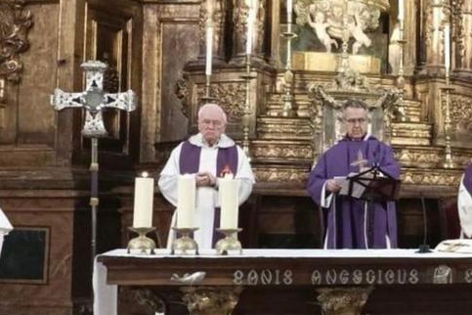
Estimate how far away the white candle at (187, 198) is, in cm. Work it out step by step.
Edges: (186, 174), (184, 228)
True size ~ 25.8 cm
Apparent size = sqrt((186 - 184)**2 + (228 - 174)**2) = 54 px
Focal length ~ 960 px
Depth = focal length * true size / apparent size = 960 * 25.8 / 54 = 458.7 cm
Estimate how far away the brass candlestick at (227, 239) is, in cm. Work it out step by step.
Edges: (215, 246), (242, 247)
True size ~ 13.0 cm
Apparent size = sqrt((242 - 215)**2 + (247 - 246)**2) = 27 px
Depth = focal length * true size / apparent size = 960 * 13.0 / 27 = 462.2 cm
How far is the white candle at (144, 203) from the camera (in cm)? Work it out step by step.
Edges: (144, 172), (142, 228)
True size ~ 26.9 cm
Apparent size = sqrt((144 - 142)**2 + (228 - 172)**2) = 56 px
Depth = focal length * true size / apparent size = 960 * 26.9 / 56 = 461.1 cm
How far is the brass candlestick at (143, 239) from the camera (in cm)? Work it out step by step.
Edges: (127, 244), (155, 244)
True size ~ 13.7 cm
Apparent size = 155 - 127 = 28 px
Depth = focal length * true size / apparent size = 960 * 13.7 / 28 = 469.7 cm
